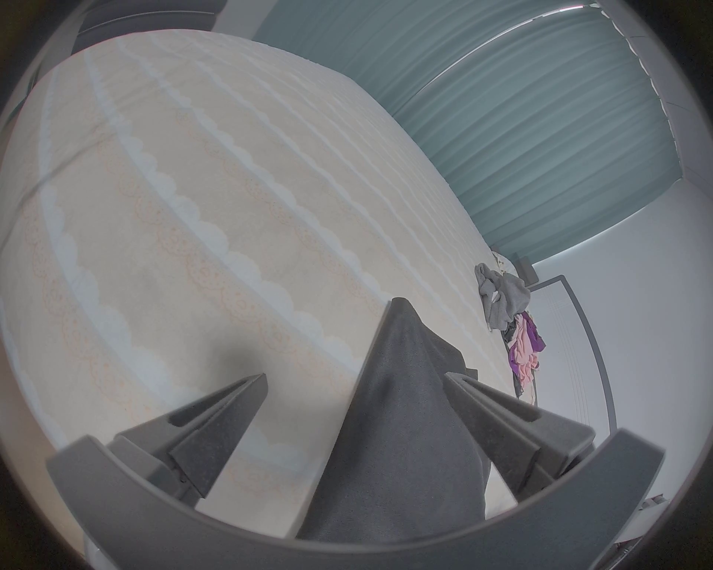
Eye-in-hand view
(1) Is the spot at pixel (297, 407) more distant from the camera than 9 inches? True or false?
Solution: False.
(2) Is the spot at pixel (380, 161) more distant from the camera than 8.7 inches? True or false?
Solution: True.
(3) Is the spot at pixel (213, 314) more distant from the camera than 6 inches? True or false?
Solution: False.
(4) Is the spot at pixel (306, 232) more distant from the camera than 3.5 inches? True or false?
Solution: True.
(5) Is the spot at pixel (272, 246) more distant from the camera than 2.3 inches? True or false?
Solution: True.
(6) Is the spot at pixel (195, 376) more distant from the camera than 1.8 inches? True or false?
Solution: True.
